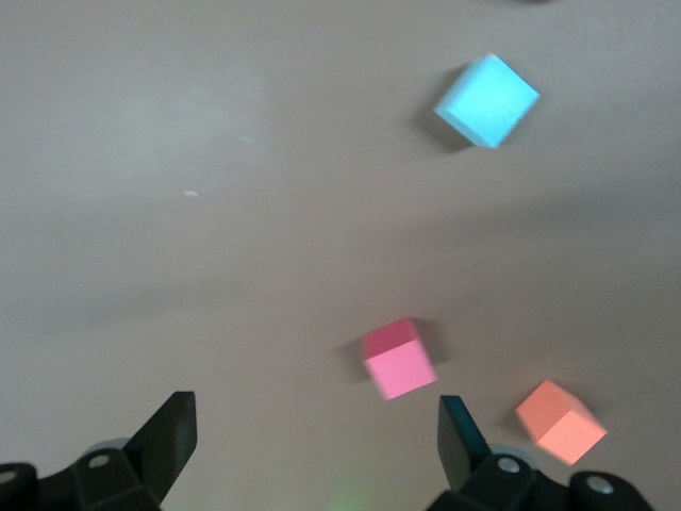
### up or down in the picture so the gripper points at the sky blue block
up

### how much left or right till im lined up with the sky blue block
right 14.4 centimetres

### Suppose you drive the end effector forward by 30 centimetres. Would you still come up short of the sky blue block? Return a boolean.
false

